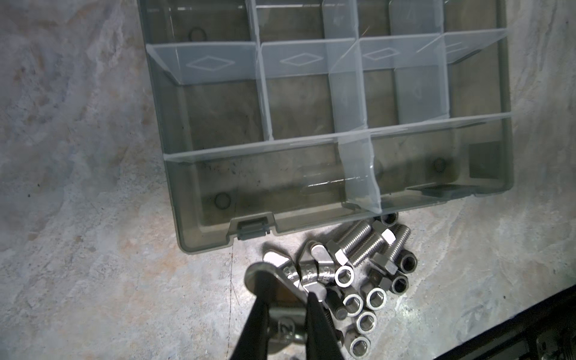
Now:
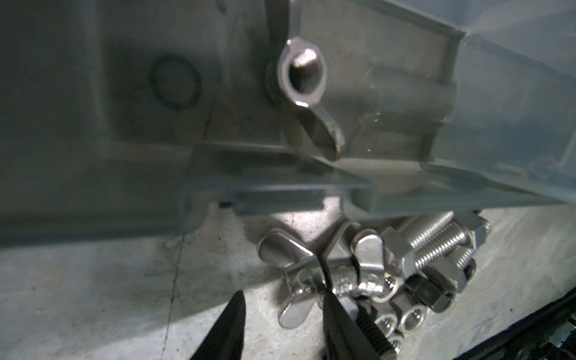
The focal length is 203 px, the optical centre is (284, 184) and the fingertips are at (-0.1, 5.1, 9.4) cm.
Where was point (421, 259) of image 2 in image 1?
[360, 256]
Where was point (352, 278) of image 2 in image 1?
[314, 270]
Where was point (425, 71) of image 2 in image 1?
[326, 162]
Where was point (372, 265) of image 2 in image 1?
[326, 262]
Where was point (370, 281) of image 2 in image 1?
[326, 271]
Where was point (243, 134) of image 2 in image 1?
[249, 212]
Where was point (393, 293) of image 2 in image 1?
[353, 281]
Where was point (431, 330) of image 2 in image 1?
[413, 315]
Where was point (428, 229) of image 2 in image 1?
[356, 237]
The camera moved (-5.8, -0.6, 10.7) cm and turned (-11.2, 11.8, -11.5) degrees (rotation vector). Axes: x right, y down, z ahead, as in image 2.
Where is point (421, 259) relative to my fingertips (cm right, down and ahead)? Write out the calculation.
Same point in image 1: (360, 256)
Lens distortion: small
With the camera's turn undone = (360, 256) rotated by (11.2, -11.8, 11.5) degrees = (302, 220)
Shift in x = 302 − 421 = -119 px
Pixels from centre = 302 − 284 = 18 px
Depth = (focal length × move right − pixels from centre × move ahead) / shift = (203 × (-5.8) − 18 × 10.7) / (-119) = (-1177.4 − 192.6) / (-119) = -1370 / (-119) = 11.5 cm
Right of the camera ≈ 7.8 cm
Down from the camera ≈ 4.0 cm
Offset = (right, down, depth) − fingertips = (7.8, 4.0, 11.5) − (-0.1, 5.1, 9.4) = (7.9, -1.1, 2.1) cm
Would closing now pinch that exact spot? no
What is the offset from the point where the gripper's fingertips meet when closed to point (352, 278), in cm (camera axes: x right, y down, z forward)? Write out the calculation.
Same point in image 1: (314, 270)
Lens distortion: small
With the camera's turn undone = (314, 270) rotated by (11.2, -11.8, 11.5) degrees = (259, 226)
Shift in x = 259 − 352 = -93 px
Pixels from centre = 259 − 284 = -25 px
Depth = (focal length × move right − pixels from centre × move ahead) / shift = (203 × (-5.8) − (-25) × 10.7) / (-93) = (-1177.4 − (-267.5)) / (-93) = -909.9 / (-93) = 9.8 cm
Right of the camera ≈ 3.3 cm
Down from the camera ≈ 4.3 cm
Offset = (right, down, depth) − fingertips = (3.3, 4.3, 9.8) − (-0.1, 5.1, 9.4) = (3.4, -0.8, 0.4) cm
Would closing now pinch that exact spot? maybe
